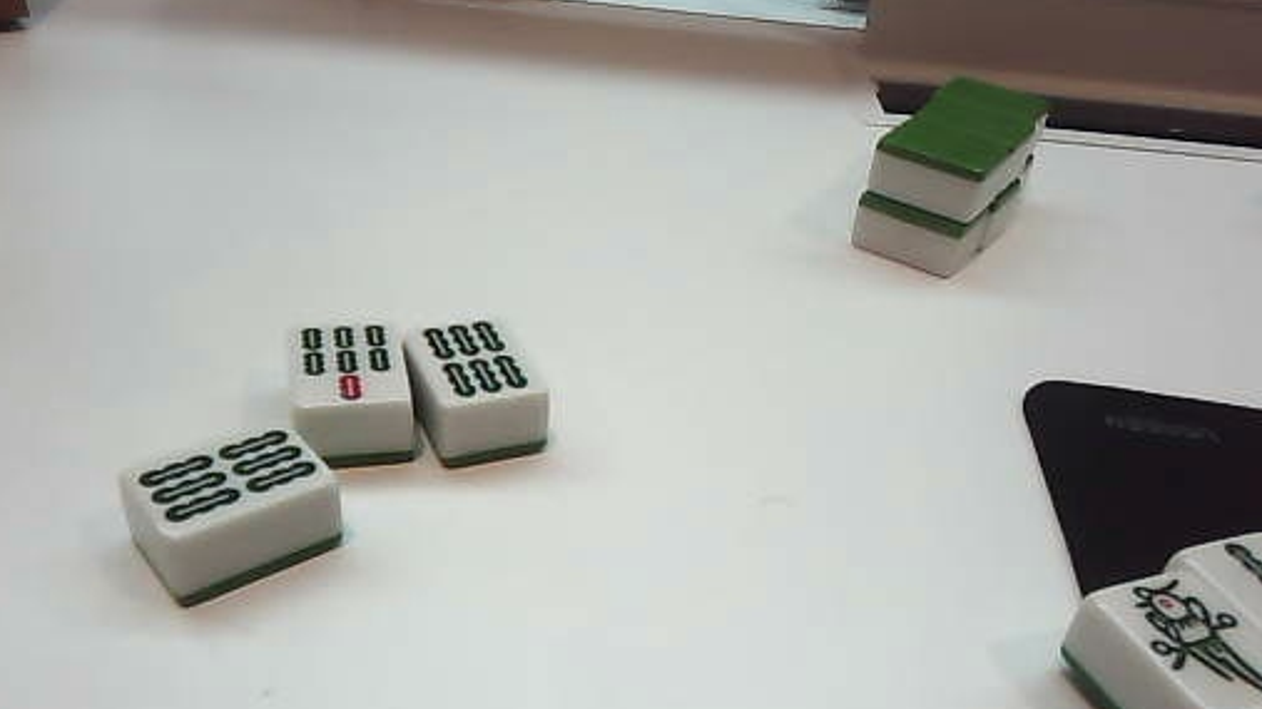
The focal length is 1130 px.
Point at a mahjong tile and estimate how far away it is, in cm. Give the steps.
Position in the image: (227, 511)
Opposite edges: (137, 546), (326, 469)
Apparent span = sqrt((326 - 137)^2 + (546 - 469)^2) = 204 px
Real span: about 4.7 cm
Distance from the camera = focal length * real span / apparent span = 1130 * 4.7 / 204 = 26.0 cm
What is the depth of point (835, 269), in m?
0.442
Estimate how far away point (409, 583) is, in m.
0.285
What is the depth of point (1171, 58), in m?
0.651
